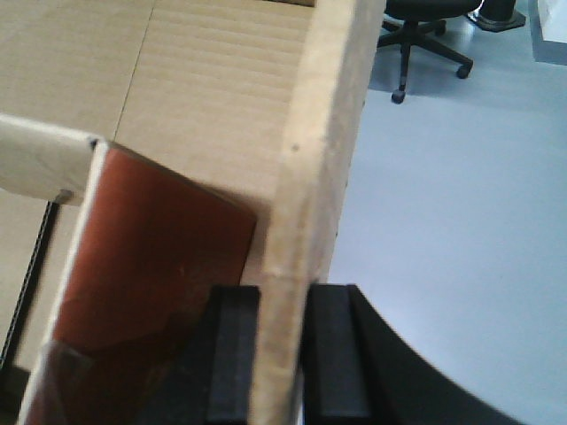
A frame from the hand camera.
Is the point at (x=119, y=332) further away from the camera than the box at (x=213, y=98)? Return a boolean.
false
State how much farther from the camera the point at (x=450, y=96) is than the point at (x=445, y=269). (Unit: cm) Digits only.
24.7
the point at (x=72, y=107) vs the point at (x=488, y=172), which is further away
point at (x=488, y=172)
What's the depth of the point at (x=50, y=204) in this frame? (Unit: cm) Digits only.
28.7
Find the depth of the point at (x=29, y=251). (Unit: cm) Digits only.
28.6
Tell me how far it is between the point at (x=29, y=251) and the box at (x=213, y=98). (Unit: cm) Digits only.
15.6
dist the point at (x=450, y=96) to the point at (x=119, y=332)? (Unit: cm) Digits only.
136.2
